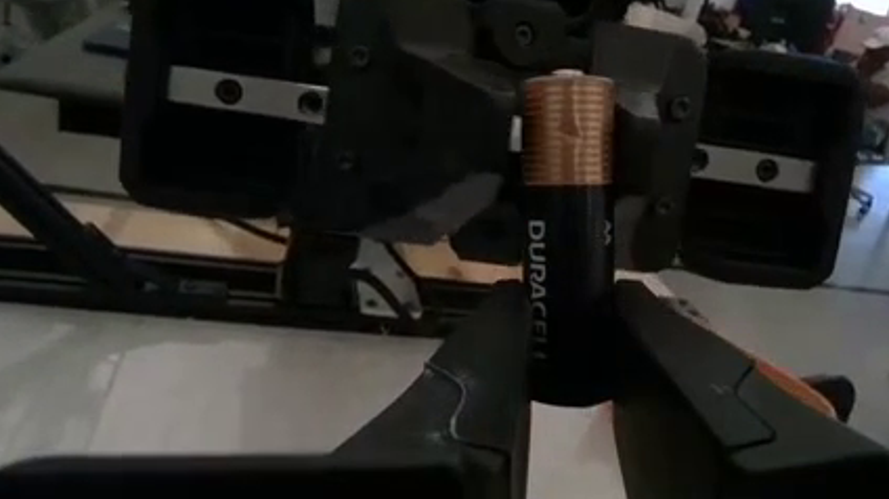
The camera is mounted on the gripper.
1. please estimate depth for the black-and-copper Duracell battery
96 mm.
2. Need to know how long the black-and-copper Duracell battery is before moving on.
46 mm.
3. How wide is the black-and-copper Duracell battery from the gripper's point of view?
12 mm.
